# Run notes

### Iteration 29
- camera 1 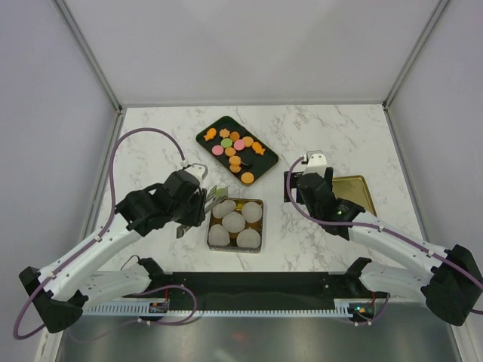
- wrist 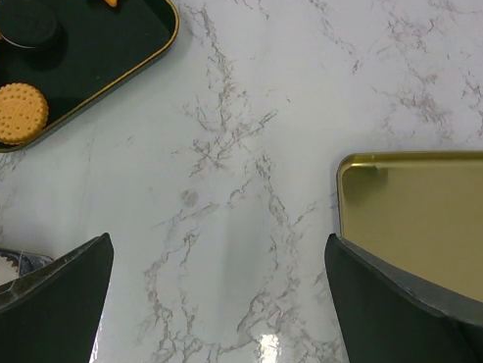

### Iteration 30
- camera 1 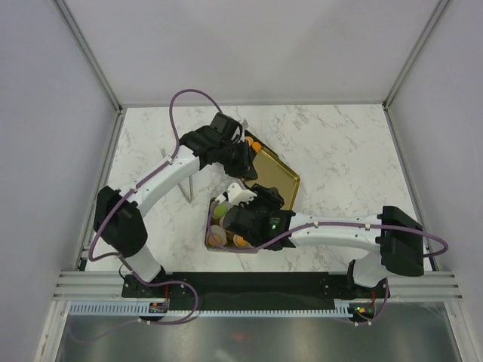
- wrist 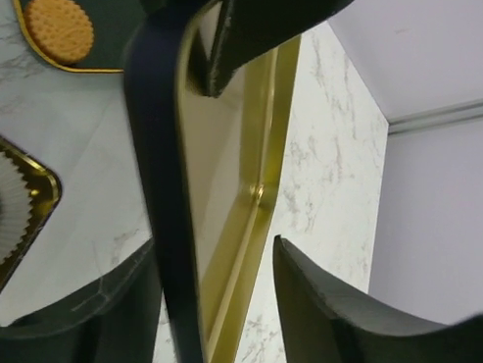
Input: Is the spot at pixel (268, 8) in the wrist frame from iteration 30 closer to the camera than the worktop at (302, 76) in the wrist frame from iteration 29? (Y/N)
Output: Y
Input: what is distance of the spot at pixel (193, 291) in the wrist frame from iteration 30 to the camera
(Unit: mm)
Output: 109 mm
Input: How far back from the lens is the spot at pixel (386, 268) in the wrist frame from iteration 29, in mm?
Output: 109 mm
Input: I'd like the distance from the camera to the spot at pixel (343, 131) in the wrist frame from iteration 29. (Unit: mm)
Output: 308 mm
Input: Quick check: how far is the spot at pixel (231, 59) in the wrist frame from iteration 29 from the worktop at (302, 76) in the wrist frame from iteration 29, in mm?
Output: 59 mm
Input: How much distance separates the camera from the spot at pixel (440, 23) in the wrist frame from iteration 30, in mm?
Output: 618 mm
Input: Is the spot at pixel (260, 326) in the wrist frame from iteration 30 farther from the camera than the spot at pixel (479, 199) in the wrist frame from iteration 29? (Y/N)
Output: Y
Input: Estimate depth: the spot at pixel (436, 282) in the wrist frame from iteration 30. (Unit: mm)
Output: 622 mm
